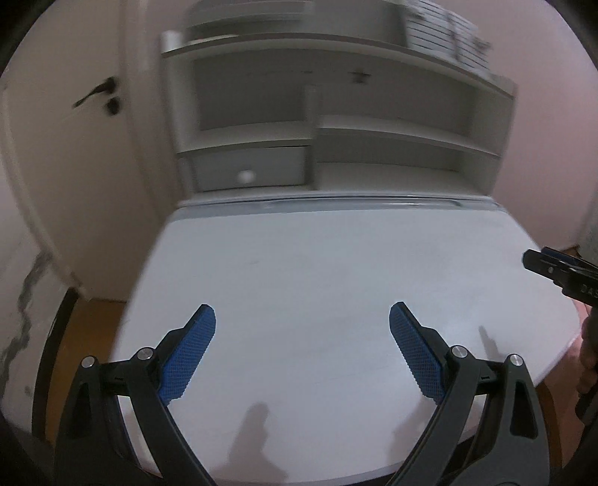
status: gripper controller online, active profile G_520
Measure the small drawer at (x=247, y=168) to the spot at pixel (x=254, y=96), straight line.
=> 17.9 cm.
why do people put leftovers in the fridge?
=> the cold slows down bacteria so the food stays good for longer.
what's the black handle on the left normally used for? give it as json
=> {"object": "door handle", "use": "opening and closing the door"}
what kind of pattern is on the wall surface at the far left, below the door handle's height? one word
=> marbled
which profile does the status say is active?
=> profile G_520
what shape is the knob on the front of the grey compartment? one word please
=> round
